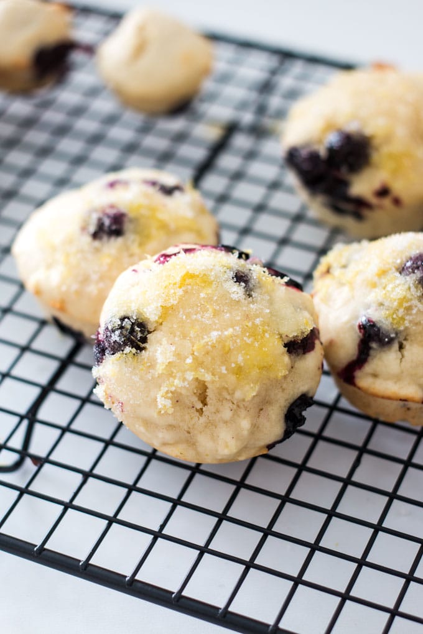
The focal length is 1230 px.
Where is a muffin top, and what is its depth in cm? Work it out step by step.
Location: (209, 319)
Edge pixels: (102, 309), (314, 330)
Size in the image = sqrt((314 - 102)^2 + (330 - 309)^2) = 213 px
Actual size: about 5.3 cm
Depth = focal length * actual size / size in the image = 1230 * 5.3 / 213 = 30.6 cm
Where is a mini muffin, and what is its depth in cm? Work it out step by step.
Location: (208, 353)
Edge pixels: (101, 317), (315, 391)
Size in the image = sqrt((315 - 101)^2 + (391 - 317)^2) = 226 px
Actual size: about 5.6 cm
Depth = focal length * actual size / size in the image = 1230 * 5.6 / 226 = 30.5 cm
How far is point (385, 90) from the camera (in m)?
0.382
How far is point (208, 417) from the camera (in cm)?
30.4
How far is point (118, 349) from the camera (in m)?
0.307
